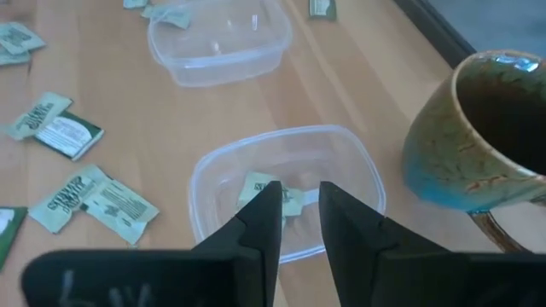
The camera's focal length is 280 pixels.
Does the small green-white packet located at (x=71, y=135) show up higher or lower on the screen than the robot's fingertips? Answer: The small green-white packet located at (x=71, y=135) is higher in the picture.
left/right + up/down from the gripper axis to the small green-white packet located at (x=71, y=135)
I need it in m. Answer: The in-plane displacement from the gripper axis to the small green-white packet located at (x=71, y=135) amounts to 0.210 m left and 0.023 m down.
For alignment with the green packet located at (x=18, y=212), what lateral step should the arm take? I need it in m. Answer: The lateral shift required before the jaws line up with the green packet located at (x=18, y=212) is 0.228 m left.
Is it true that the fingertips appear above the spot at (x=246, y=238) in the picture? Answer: Yes.
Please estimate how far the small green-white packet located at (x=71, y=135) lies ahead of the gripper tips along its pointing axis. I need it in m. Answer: The forward offset of the small green-white packet located at (x=71, y=135) from the gripper's fingertips along the approach axis is 0.164 m.
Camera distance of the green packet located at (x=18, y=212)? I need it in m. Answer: From the look of it, the green packet located at (x=18, y=212) is 0.234 m from the camera.
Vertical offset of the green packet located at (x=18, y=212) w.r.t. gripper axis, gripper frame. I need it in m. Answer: On the wrist cam picture, the green packet located at (x=18, y=212) is away from where the fingers aim, vertically, by 0.074 m down.
